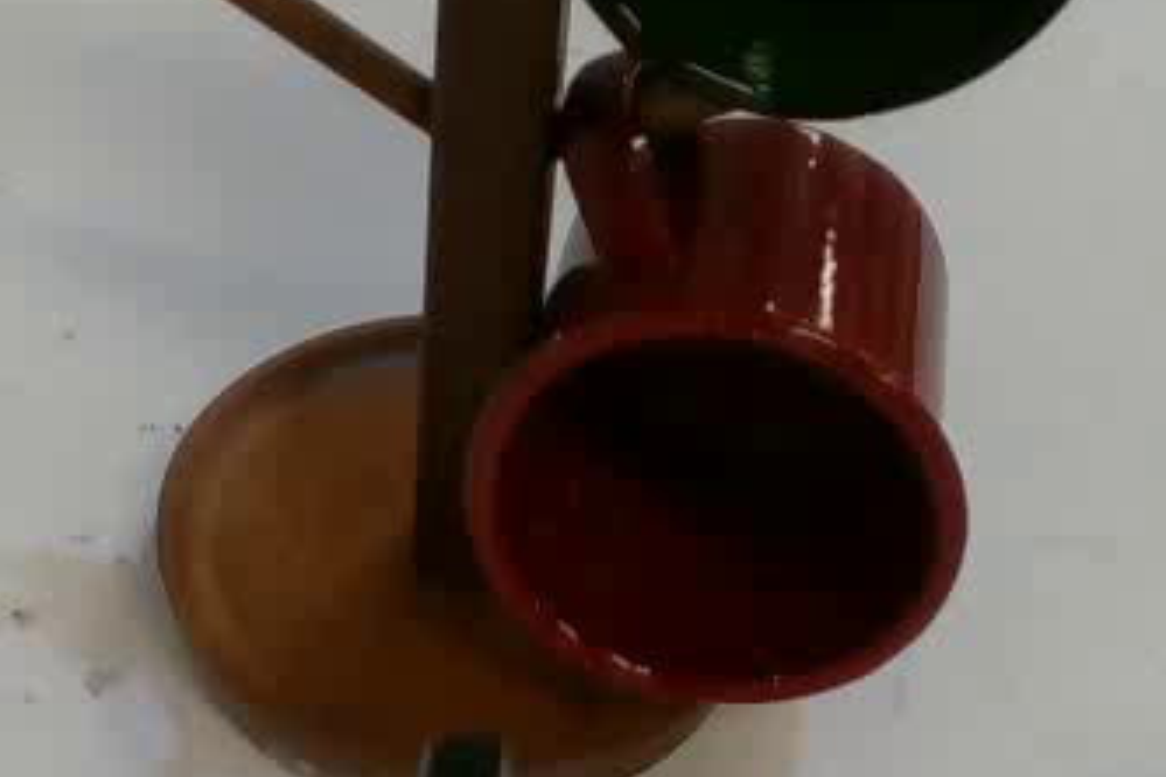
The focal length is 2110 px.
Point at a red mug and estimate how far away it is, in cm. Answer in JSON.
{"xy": [712, 474], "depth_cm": 49.1}
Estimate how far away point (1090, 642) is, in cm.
51.8
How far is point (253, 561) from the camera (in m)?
0.488
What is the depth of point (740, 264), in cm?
40.6
